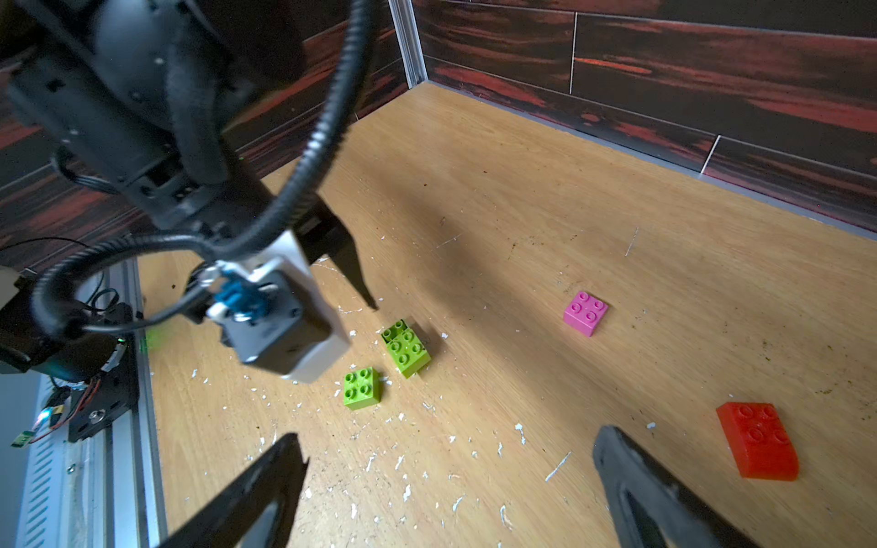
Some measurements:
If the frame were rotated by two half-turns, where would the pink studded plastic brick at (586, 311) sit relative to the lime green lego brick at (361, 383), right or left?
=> Right
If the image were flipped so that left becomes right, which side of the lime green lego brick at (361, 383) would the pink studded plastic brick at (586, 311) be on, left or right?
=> Left
